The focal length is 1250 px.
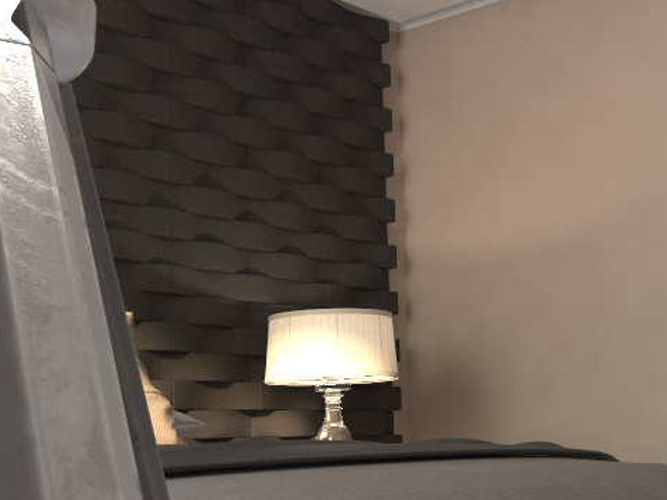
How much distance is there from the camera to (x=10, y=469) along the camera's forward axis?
0.97ft

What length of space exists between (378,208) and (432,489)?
130 inches

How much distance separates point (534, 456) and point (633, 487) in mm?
238

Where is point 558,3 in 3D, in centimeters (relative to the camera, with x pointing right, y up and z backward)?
(92, 101, -503)

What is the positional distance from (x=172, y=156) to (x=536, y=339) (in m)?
1.60

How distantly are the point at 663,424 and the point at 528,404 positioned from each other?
616 millimetres

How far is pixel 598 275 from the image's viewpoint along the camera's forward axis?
4.76 m

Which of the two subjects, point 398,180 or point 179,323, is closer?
point 179,323

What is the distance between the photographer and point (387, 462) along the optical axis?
2.23 metres

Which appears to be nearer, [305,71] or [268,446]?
[268,446]

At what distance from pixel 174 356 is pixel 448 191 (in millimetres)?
1521

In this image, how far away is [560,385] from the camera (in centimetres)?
483

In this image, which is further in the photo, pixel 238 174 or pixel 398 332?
pixel 398 332

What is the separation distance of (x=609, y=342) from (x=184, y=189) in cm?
169

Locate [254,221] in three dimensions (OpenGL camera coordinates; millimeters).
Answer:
(-292, 107, -4779)

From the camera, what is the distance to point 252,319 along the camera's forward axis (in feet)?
15.5

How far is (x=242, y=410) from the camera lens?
15.0 ft

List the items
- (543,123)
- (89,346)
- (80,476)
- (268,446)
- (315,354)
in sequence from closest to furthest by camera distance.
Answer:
(80,476) → (89,346) → (268,446) → (315,354) → (543,123)

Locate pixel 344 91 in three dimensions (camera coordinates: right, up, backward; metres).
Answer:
(0.05, 0.66, -5.22)

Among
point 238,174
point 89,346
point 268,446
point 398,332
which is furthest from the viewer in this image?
point 398,332

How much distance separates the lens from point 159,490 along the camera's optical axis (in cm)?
47

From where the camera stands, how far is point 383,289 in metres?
5.26

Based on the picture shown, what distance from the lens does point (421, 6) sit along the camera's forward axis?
5320 millimetres
